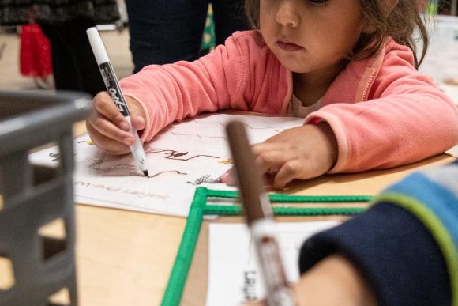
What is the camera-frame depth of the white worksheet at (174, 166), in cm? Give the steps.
Opposite edges: (74, 158), (300, 122)
Real span across the view ≈ 21.0 cm
Span in the image = √((300 - 74)² + (158 - 122)²) = 229 px
Focal length ≈ 630 px
Depth = focal length × real span / span in the image = 630 × 21.0 / 229 = 57.8 cm
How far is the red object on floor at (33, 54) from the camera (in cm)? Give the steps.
Opposite edges: (34, 23), (34, 79)
Real span across the view ≈ 20.7 cm
Span in the image = 79 - 23 = 56 px
Depth = focal length × real span / span in the image = 630 × 20.7 / 56 = 232.9 cm
